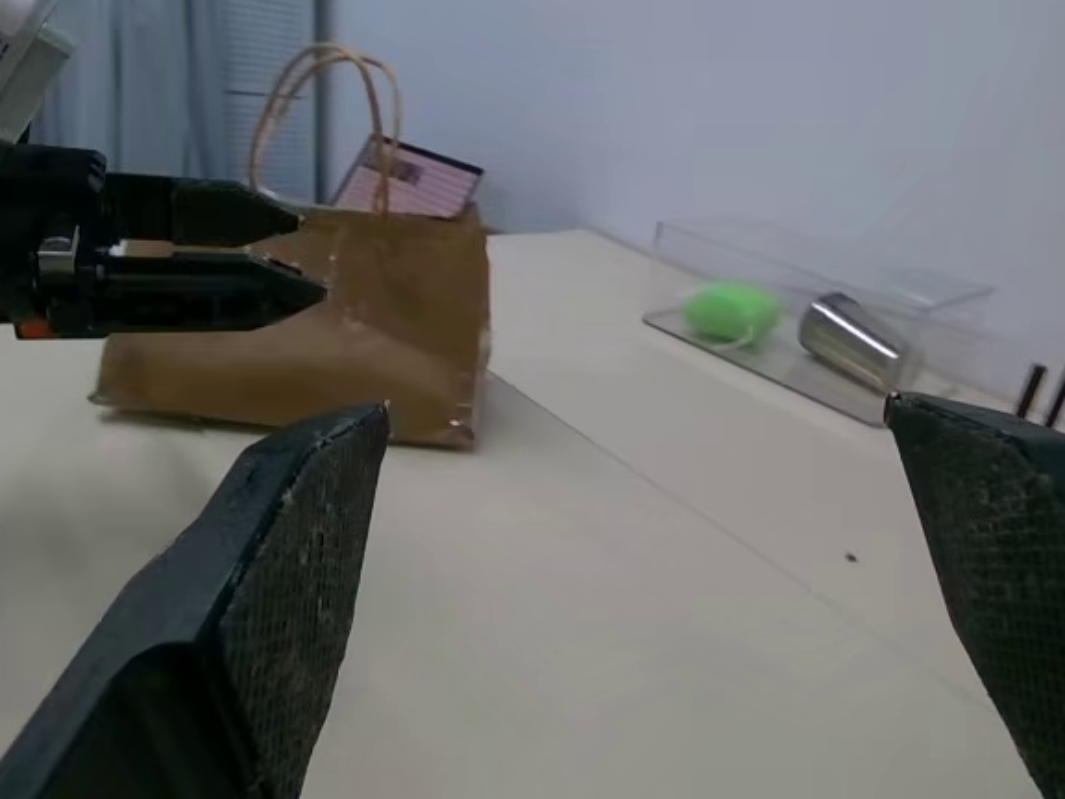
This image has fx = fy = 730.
the green ball located at (729, 309) width estimate: 52 mm
the green ball located at (729, 309) measured length: 85 mm
the bag located at (396, 335) to the green ball located at (729, 309) straight line: 326 mm
